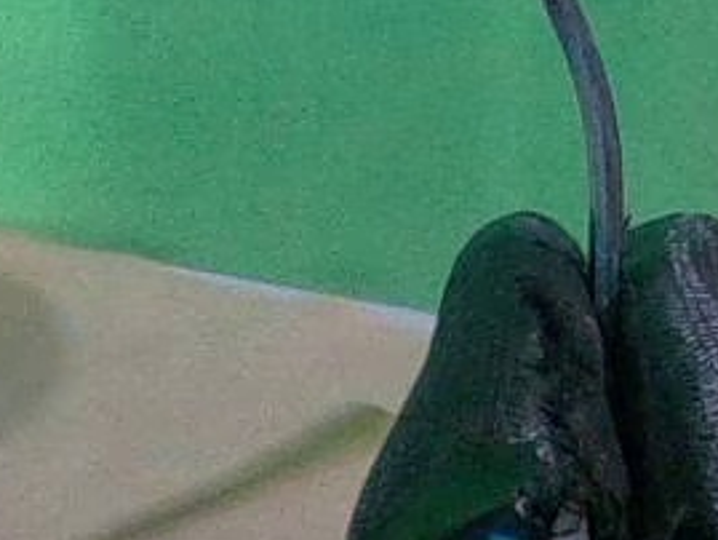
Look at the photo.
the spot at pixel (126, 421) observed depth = 383 millimeters
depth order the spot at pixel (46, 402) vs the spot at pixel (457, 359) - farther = the spot at pixel (46, 402)
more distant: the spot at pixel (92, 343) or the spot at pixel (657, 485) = the spot at pixel (92, 343)
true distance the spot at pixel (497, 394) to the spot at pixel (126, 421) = 331 millimeters
